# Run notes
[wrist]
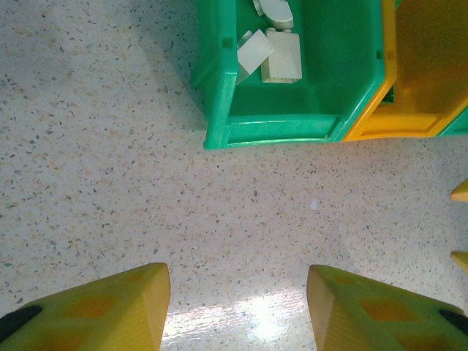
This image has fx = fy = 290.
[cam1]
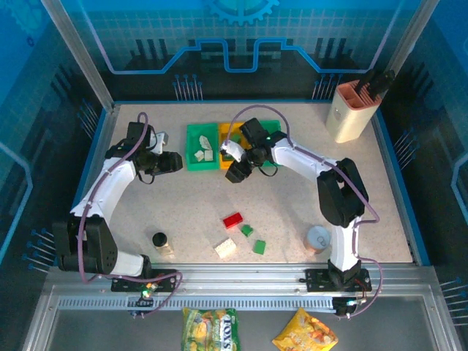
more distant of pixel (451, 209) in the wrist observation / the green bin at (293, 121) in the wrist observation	pixel (451, 209) in the wrist observation
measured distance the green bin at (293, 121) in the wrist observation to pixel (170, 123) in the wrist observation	0.09 m
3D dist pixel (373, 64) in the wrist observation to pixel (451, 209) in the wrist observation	0.26 m
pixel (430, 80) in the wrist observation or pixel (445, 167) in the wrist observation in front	pixel (430, 80) in the wrist observation
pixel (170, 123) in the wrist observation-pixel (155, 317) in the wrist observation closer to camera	pixel (155, 317) in the wrist observation
